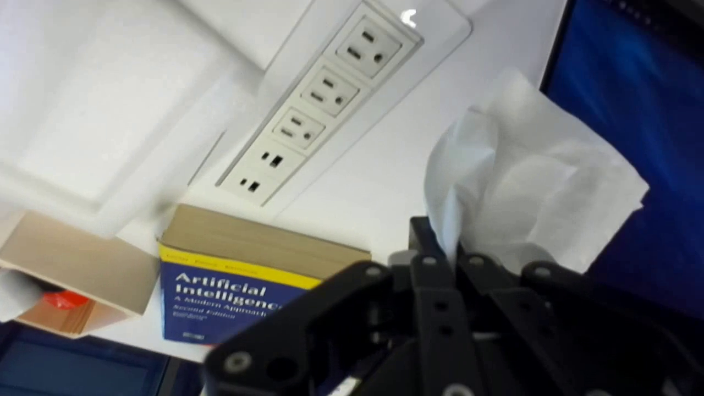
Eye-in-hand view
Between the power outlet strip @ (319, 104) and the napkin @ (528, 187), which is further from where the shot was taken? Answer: The power outlet strip is the farther one.
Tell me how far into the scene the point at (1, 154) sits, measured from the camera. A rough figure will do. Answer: 292mm, roughly.
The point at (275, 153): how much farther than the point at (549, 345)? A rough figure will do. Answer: I'd say 214mm.
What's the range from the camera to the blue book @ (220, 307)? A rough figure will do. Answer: Maybe 412mm.
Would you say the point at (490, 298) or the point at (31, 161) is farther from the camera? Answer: I'd go with the point at (31, 161).
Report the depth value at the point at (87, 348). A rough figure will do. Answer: 2129mm from the camera.
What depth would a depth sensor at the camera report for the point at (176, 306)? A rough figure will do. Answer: Looks like 411mm.
